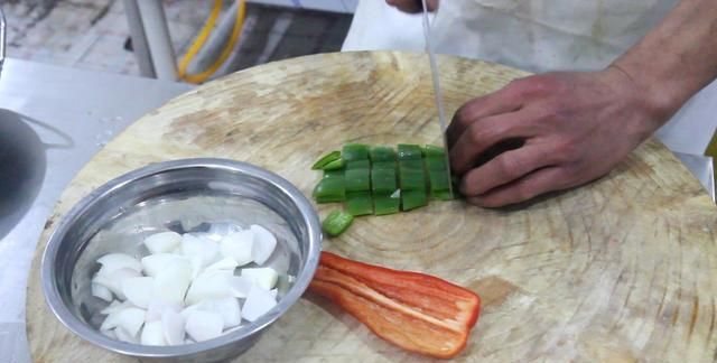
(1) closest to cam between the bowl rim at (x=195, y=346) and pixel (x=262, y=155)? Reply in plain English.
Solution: In this photo, of the bowl rim at (x=195, y=346) and pixel (x=262, y=155), the one closer to the camera is the bowl rim at (x=195, y=346).
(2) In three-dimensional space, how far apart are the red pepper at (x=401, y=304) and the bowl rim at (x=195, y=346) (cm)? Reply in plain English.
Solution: The 3D distance between the red pepper at (x=401, y=304) and the bowl rim at (x=195, y=346) comes to 13.4 centimeters.
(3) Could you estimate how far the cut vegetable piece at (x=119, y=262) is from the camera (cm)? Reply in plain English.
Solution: The distance from the camera to the cut vegetable piece at (x=119, y=262) is 69.3 centimeters.
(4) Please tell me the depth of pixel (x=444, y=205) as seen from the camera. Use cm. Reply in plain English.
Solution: Pixel (x=444, y=205) has a depth from the camera of 75.6 centimeters.
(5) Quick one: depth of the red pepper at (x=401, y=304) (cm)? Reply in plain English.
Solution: In this image, the depth of the red pepper at (x=401, y=304) is roughly 68.5 centimeters.
